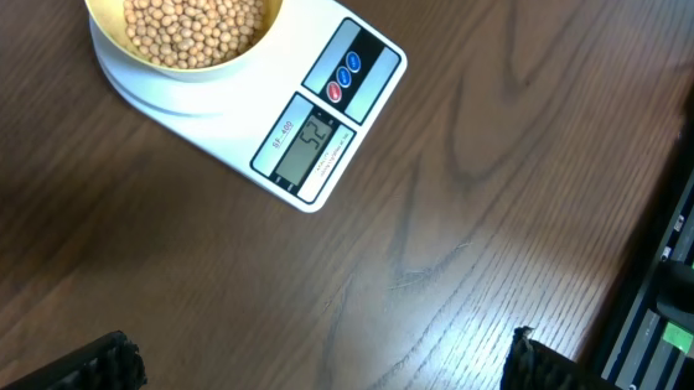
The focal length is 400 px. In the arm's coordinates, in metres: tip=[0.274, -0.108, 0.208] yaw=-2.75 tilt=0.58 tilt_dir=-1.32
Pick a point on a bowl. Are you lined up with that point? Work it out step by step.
Bowl: pixel (221, 69)
Spot straight below the gripper: (298, 297)
Offset right in the picture: about -0.052 m
Offset up in the picture: about 0.142 m
Picture right, in the arm's axes = (cos(yaw), sin(yaw)) = (cos(-2.75), sin(-2.75)) = (-0.924, -0.382)
Picture up, in the arm's axes = (-sin(yaw), cos(yaw)) = (0.382, -0.924)
Move = offset right * picture right + offset up * picture up = -0.052 * (-0.924, -0.382) + 0.142 * (0.382, -0.924) = (0.102, -0.111) m
Goal = tip + move = (0.274, -0.108) + (0.102, -0.111) = (0.376, -0.219) m
Distance to move = sqrt(0.102^2 + (-0.111)^2) = 0.151 m
Lined up (within 0.02 m)? 0.151 >= 0.02, so no
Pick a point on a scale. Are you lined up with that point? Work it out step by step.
Scale: pixel (279, 118)
Spot straight below the gripper: (298, 297)
Offset right in the picture: about -0.017 m
Offset up in the picture: about 0.131 m
Picture right, in the arm's axes = (cos(yaw), sin(yaw)) = (cos(-2.75), sin(-2.75)) = (-0.924, -0.382)
Picture up, in the arm's axes = (-sin(yaw), cos(yaw)) = (0.382, -0.924)
Move = offset right * picture right + offset up * picture up = -0.017 * (-0.924, -0.382) + 0.131 * (0.382, -0.924) = (0.066, -0.115) m
Goal = tip + move = (0.274, -0.108) + (0.066, -0.115) = (0.340, -0.223) m
Distance to move = sqrt(0.066^2 + (-0.115)^2) = 0.133 m
Lined up (within 0.02 m)? 0.133 >= 0.02, so no
